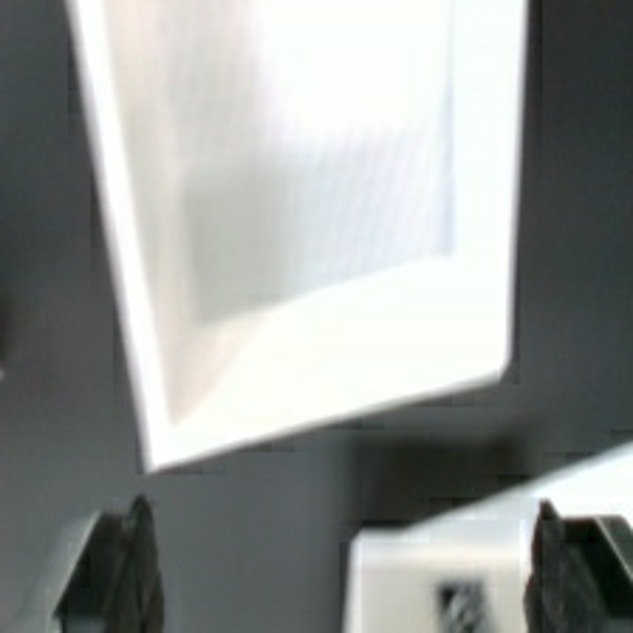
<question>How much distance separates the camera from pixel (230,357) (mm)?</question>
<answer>About 164 millimeters</answer>
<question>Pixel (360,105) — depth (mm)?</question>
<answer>About 154 millimeters</answer>
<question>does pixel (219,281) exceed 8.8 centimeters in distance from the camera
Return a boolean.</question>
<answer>True</answer>
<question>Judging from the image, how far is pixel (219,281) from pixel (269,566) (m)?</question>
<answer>About 0.078 meters</answer>
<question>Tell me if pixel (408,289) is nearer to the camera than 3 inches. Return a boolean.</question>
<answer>False</answer>
